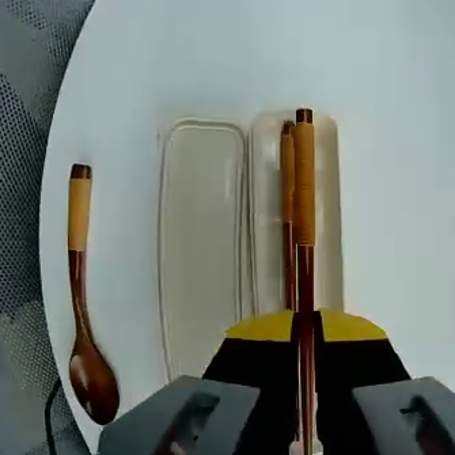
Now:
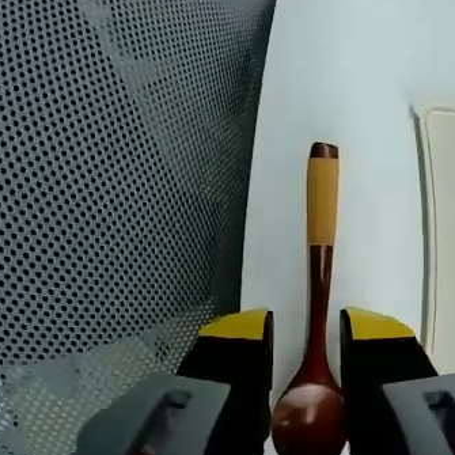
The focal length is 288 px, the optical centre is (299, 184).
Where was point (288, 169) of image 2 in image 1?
[59, 186]
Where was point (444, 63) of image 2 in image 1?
[220, 67]
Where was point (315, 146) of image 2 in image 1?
[74, 167]
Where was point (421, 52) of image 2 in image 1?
[198, 57]
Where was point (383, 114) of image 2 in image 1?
[134, 133]
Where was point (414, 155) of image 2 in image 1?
[153, 175]
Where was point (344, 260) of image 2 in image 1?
[92, 264]
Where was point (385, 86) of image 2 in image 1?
[144, 102]
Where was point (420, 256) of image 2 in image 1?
[149, 268]
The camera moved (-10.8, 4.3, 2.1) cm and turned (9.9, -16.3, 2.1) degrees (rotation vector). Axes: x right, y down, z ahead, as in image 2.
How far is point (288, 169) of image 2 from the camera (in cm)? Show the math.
In image 1: (59, 186)
Lens distortion: too large to triangulate
Depth ≈ 15.9 cm
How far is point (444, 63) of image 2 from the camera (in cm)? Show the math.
In image 1: (220, 67)
Lens distortion: too large to triangulate
Depth ≈ 17.9 cm
